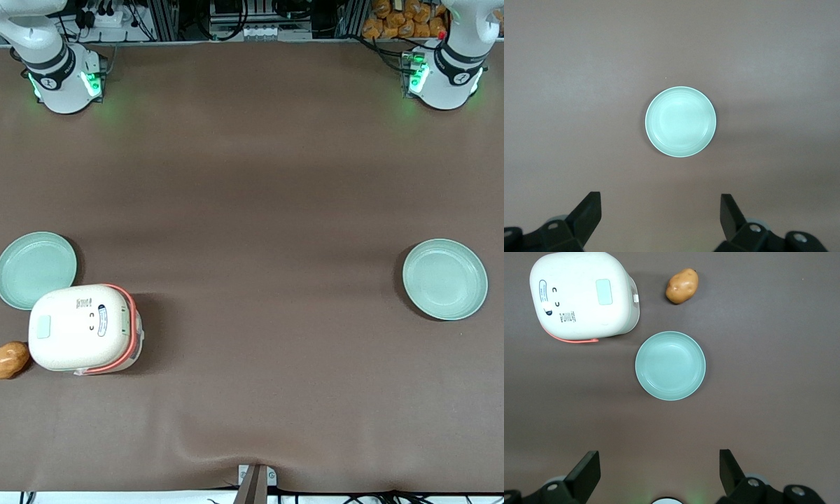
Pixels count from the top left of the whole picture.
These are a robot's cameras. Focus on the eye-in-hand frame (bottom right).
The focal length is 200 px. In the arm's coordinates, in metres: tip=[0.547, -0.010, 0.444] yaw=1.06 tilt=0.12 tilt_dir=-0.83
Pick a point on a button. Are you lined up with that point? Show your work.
Button: at (604, 292)
Where the gripper would land: (677, 361)
Error right in the image ≈ -0.127 m
Error up in the image ≈ 0.159 m
Image right, in the arm's axes = (cos(yaw), sin(yaw)) = (cos(1.06), sin(1.06)) = (0.489, 0.872)
Image up, in the arm's axes = (-sin(yaw), cos(yaw)) = (-0.872, 0.489)
Move = error right · image right + error up · image up = -0.127 · (0.489, 0.872) + 0.159 · (-0.872, 0.489) = (-0.201, -0.033) m
Target = tip + move = (0.547, -0.010) + (-0.201, -0.033) = (0.346, -0.043) m
Length of the move = √((-0.201)² + (-0.033)²) = 0.204 m
Lined up (within 0.02 m)? 0.204 ≥ 0.02, so no
